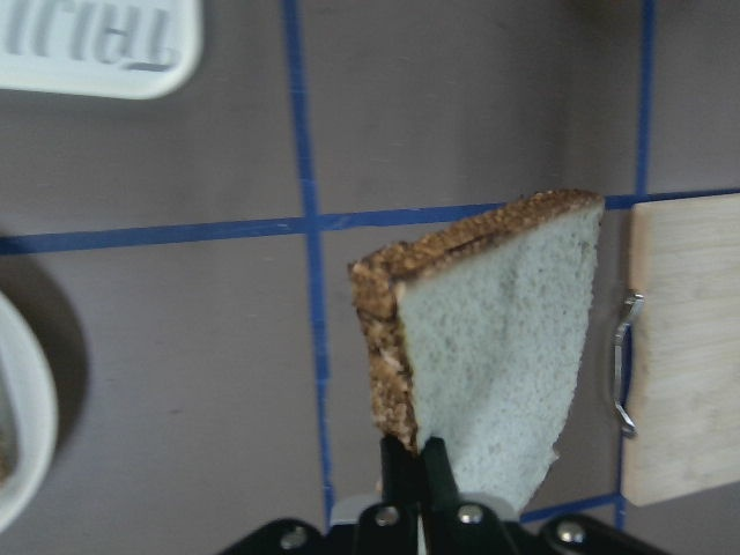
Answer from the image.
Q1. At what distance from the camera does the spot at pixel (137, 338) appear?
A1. ~316 mm

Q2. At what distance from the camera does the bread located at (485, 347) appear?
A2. ~164 mm

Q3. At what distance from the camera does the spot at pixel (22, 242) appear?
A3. ~290 mm

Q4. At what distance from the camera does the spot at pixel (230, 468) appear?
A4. ~348 mm

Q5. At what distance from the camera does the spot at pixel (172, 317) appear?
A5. ~319 mm

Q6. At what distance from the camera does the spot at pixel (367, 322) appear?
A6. ~144 mm

